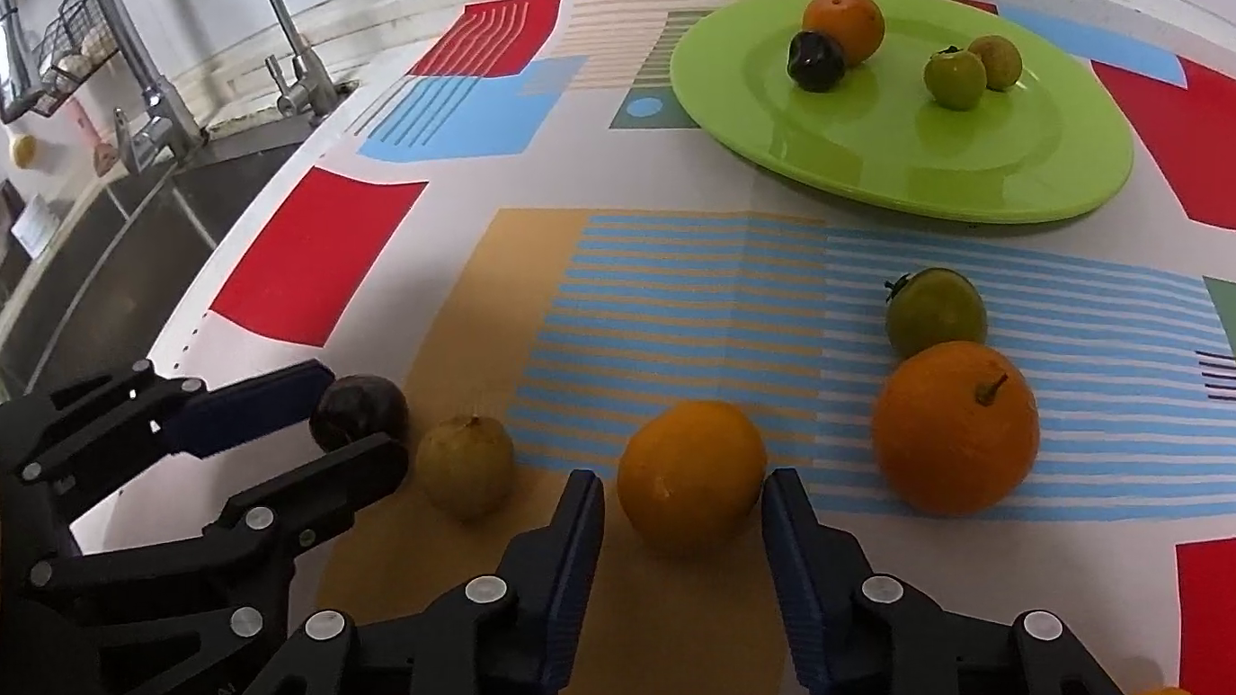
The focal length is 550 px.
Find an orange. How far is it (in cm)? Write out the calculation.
Position in the image: (693, 474)
Edge pixels: (632, 524), (758, 427)
Size in the image = sqrt((758 - 632)^2 + (524 - 427)^2) = 159 px
True size ≈ 3.5 cm
Distance from the camera = focal length * true size / size in the image = 550 * 3.5 / 159 = 12.1 cm
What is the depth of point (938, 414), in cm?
10.6
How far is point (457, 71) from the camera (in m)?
0.302
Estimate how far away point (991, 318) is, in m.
0.154
